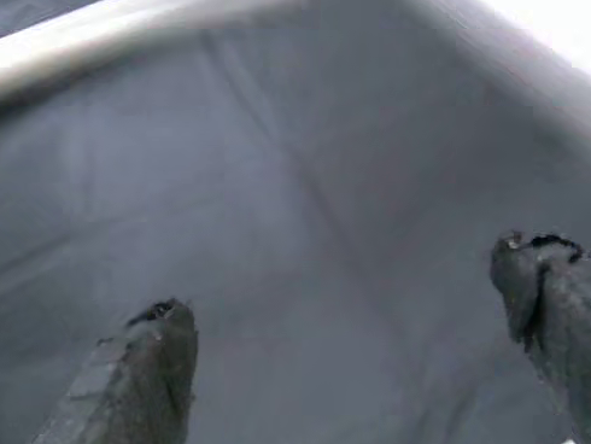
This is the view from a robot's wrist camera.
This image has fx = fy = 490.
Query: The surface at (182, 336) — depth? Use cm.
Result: About 9.4 centimetres.
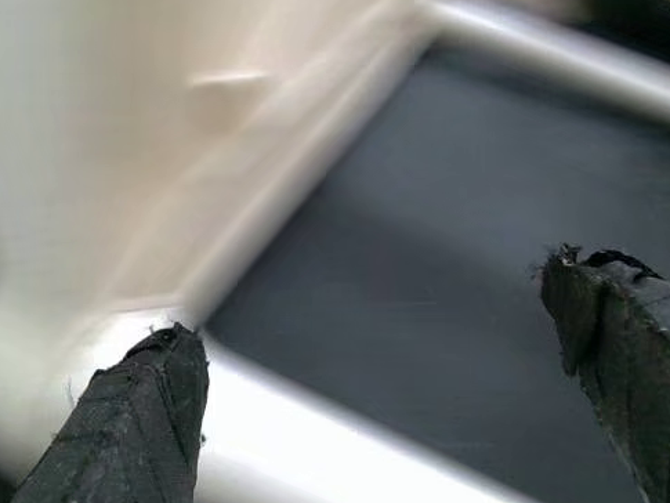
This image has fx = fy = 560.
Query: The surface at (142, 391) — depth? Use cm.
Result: About 7.8 centimetres.
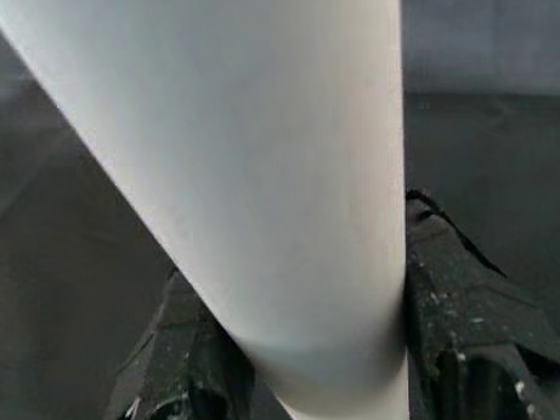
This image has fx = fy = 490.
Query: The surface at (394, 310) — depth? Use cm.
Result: About 7.2 centimetres.
